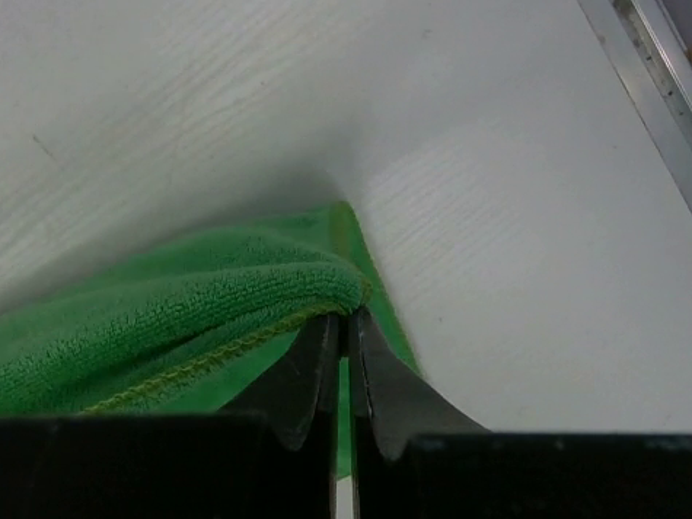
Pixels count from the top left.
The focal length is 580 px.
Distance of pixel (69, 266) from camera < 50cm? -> Yes
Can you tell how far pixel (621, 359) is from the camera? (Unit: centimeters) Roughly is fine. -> It's about 30cm away.
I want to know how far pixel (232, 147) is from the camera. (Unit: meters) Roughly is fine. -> Maybe 0.25m.
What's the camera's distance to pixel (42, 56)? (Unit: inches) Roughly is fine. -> The depth is 9in.
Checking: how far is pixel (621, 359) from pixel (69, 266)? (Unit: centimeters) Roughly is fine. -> Just about 28cm.
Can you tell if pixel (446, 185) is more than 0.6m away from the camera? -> No
